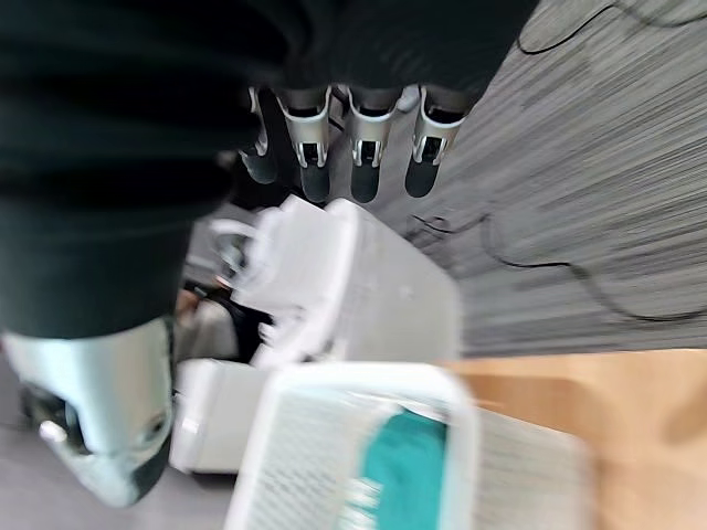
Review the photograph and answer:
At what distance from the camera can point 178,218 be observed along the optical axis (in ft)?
0.201

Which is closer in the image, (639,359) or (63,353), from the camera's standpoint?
(63,353)

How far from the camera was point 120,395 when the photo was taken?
0.086m

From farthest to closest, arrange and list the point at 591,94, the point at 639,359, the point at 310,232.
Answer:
the point at 591,94, the point at 310,232, the point at 639,359

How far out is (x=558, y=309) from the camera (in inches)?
35.63

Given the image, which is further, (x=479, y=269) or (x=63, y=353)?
(x=479, y=269)

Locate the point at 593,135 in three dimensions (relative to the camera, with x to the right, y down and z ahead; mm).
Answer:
(727, -417, 968)

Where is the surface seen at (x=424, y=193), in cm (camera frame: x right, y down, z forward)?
(4.2, -4.4, 17.3)

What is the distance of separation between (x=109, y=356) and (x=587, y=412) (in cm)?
29.2

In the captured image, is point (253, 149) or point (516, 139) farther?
point (516, 139)

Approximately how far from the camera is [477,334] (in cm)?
106.7

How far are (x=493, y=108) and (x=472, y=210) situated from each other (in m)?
0.424

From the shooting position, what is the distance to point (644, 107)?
2.882 feet

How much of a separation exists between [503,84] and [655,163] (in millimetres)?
669

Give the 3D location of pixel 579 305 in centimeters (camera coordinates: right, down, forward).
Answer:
(61.3, 7.1, 86.9)

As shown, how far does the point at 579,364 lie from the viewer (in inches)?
10.03

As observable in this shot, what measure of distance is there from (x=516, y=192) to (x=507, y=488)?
112.3 cm

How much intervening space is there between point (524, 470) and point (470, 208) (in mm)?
1171

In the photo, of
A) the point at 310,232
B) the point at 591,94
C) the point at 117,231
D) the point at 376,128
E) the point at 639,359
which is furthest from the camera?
the point at 591,94

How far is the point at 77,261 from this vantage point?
60 mm

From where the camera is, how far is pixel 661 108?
0.847m

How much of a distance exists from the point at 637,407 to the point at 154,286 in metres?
0.288

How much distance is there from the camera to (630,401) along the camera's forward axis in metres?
0.222
